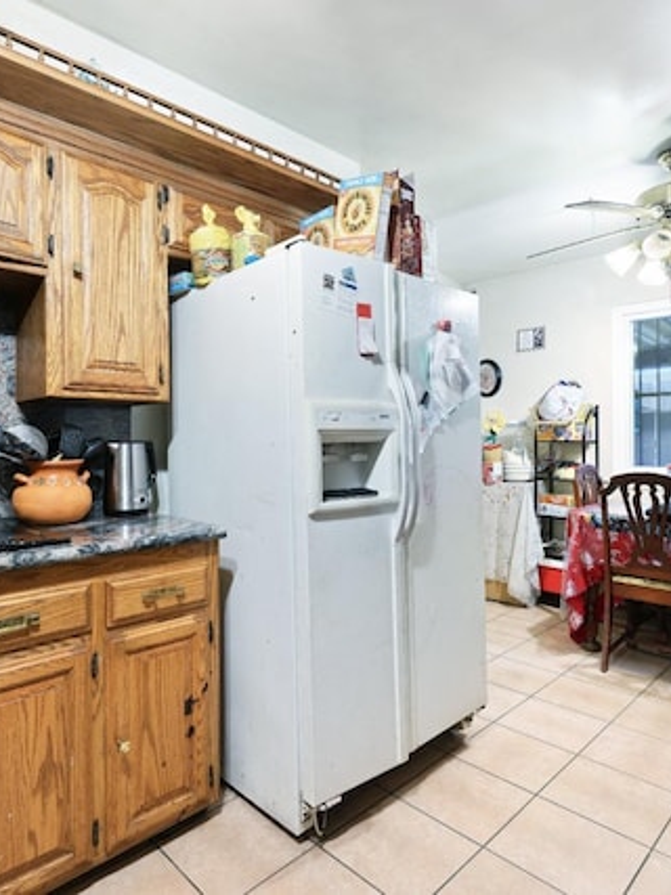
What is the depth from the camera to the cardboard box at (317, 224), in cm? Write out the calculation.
Opposite edges: (327, 207), (326, 247)
Physical size across the view ≈ 13.8 cm
Size in pixels = √((327 − 326)² + (247 − 207)²) = 40 px
Focal length ≈ 550 px
Distance from the camera = focal length × physical size / size in pixels = 550 × 13.8 / 40 = 189.8 cm
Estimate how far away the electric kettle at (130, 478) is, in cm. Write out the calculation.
Opposite edges: (129, 440), (129, 516)
Physical size across the view ≈ 25.8 cm
Size in pixels = 516 − 440 = 76 px
Distance from the camera = focal length × physical size / size in pixels = 550 × 25.8 / 76 = 186.7 cm
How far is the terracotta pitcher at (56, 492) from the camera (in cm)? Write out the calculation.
Opposite edges: (10, 494), (93, 494)
Physical size across the view ≈ 25.4 cm
Size in pixels = 93 − 10 = 83 px
Distance from the camera = focal length × physical size / size in pixels = 550 × 25.4 / 83 = 168.3 cm
